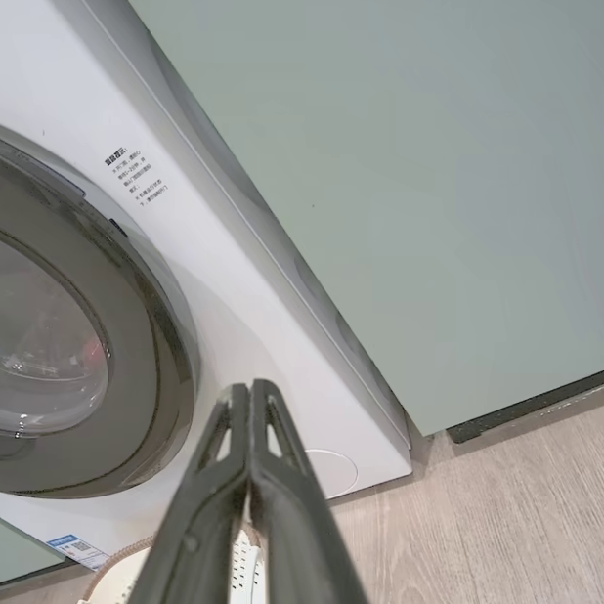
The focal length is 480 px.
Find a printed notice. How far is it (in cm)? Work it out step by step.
Position in the image: (127, 163)
Opposite edges: (117, 150), (155, 198)
Size in pixels = √((155 − 117)² + (198 − 150)²) = 61 px
Real size ≈ 4.7 cm
Depth = focal length × real size / size in pixels = 480 × 4.7 / 61 = 37.0 cm
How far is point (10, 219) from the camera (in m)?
0.399
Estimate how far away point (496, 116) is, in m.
0.354
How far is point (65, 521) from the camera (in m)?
0.739
